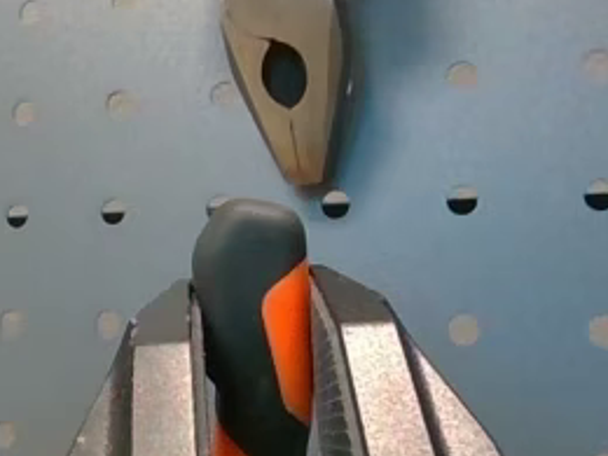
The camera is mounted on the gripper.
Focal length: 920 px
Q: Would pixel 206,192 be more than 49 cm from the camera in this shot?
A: No.
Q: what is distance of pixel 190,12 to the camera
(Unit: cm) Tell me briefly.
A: The range from the camera to pixel 190,12 is 20.4 cm.
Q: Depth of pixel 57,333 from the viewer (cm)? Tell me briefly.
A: From the lens, pixel 57,333 is about 20.1 cm away.
